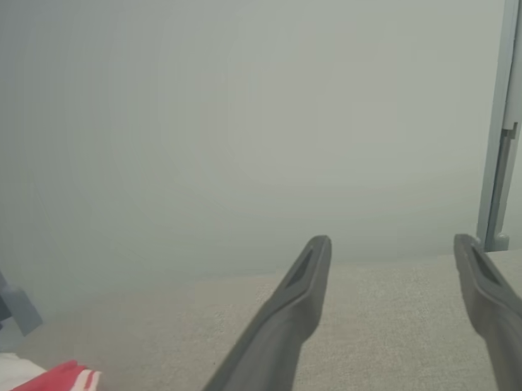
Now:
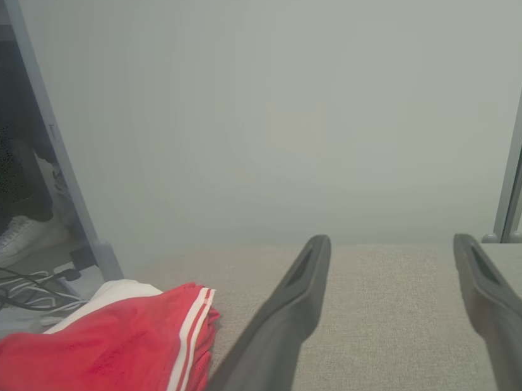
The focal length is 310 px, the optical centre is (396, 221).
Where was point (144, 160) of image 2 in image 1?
[52, 185]
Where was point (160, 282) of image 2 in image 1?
[49, 352]
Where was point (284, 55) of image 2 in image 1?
[216, 46]
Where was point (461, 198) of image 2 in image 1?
[439, 202]
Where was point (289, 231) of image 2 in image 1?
[243, 256]
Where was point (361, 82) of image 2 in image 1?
[313, 75]
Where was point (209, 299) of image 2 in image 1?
[91, 389]
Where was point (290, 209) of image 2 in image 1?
[241, 229]
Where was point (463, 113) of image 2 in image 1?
[434, 106]
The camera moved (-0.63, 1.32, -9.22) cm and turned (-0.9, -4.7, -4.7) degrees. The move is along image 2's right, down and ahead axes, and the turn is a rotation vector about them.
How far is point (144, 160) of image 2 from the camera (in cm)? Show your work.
Same point in image 1: (52, 185)
Lens distortion: too large to triangulate
Depth by eye ≈ 64.8 cm
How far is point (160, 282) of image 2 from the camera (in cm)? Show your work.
Same point in image 1: (49, 352)
Lens distortion: too large to triangulate
Depth by eye ≈ 39.0 cm
